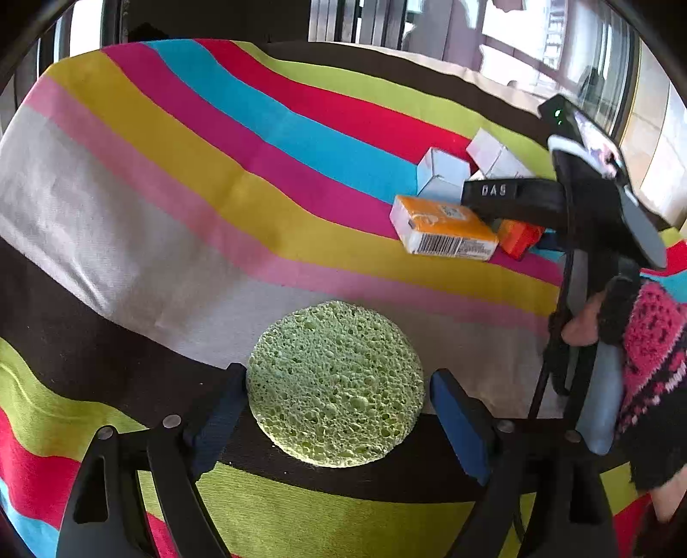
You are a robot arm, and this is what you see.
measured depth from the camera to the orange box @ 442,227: 7 inches.
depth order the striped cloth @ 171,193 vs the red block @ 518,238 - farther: The red block.
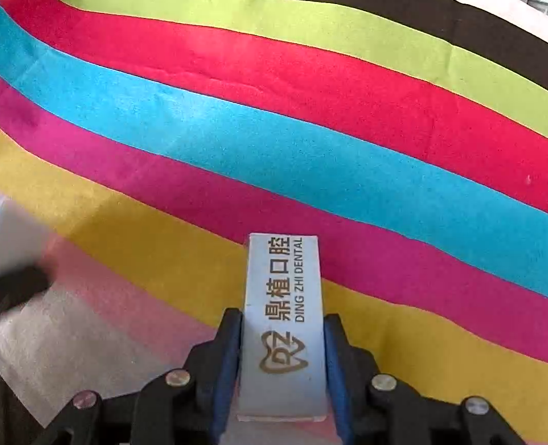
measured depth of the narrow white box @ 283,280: 5 inches.
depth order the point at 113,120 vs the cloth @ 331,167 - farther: The point at 113,120.
